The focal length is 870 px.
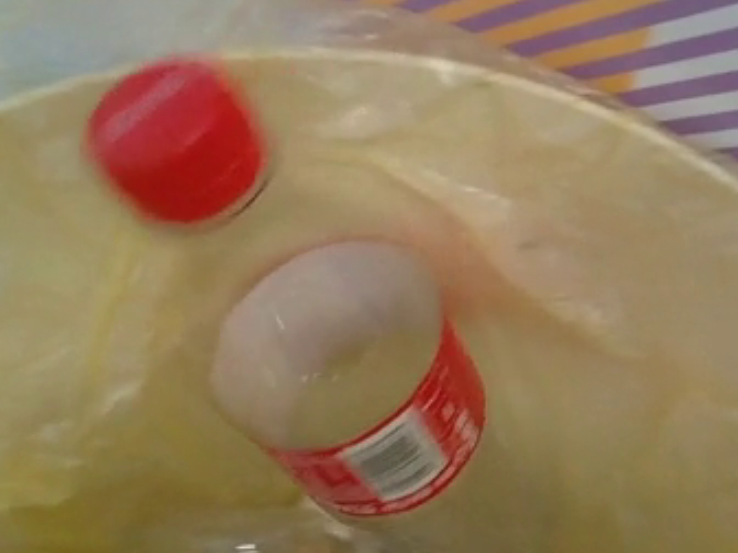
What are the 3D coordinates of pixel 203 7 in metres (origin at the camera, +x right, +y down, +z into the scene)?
(-0.035, -0.057, 0.194)

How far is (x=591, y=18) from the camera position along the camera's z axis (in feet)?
0.57

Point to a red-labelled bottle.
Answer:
[356, 387]

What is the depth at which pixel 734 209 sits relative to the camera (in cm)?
16.9

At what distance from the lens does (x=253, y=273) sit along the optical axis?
0.753ft

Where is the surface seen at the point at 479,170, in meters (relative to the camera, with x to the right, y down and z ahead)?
(0.026, -0.024, 0.199)

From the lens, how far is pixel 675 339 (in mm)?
200

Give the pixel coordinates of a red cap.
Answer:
(176, 141)

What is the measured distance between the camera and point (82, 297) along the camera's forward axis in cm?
21.7

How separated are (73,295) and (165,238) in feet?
0.08

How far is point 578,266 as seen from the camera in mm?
204

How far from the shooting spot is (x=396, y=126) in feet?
0.64

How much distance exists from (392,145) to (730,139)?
0.07m

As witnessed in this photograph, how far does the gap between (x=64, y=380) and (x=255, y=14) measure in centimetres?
10.6

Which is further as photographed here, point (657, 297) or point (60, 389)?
point (60, 389)

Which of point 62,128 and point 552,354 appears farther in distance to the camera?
point 552,354

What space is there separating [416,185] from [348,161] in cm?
1.7

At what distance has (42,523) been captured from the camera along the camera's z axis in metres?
0.25

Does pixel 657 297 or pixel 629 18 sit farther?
pixel 657 297
